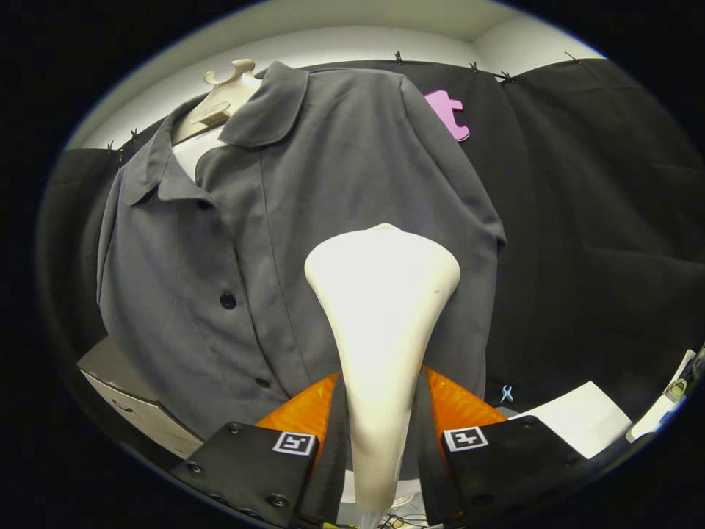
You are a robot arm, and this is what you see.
depth from camera for the cream garment steamer at (382, 308)
A) 0.029 meters B) 0.128 meters C) 0.061 meters D) 0.271 meters
B
depth from camera for the spot at pixel (410, 331)
A) 0.124 meters B) 0.191 meters C) 0.454 meters D) 0.295 meters
A
depth from camera for the grey button-up shirt at (286, 220)
A) 0.360 meters B) 0.179 meters C) 0.089 meters D) 0.724 meters
B
depth from camera for the spot at pixel (367, 126)
A) 0.169 meters B) 0.100 meters
A
depth from camera for the spot at pixel (302, 317)
A) 0.898 meters B) 0.188 meters C) 0.411 meters D) 1.963 meters
B
depth from camera for the spot at pixel (312, 437)
A) 0.061 meters B) 0.097 meters
A
What is the depth value of the spot at pixel (521, 279)?
A) 0.866 meters B) 0.497 meters C) 0.285 meters
A
